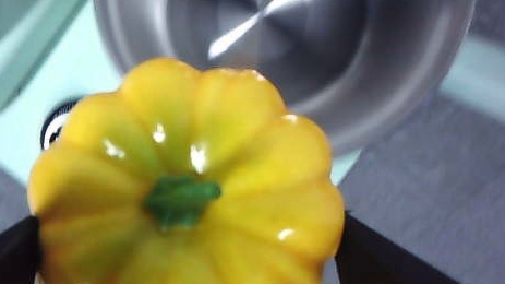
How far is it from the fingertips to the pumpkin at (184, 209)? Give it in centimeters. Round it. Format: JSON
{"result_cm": 2}
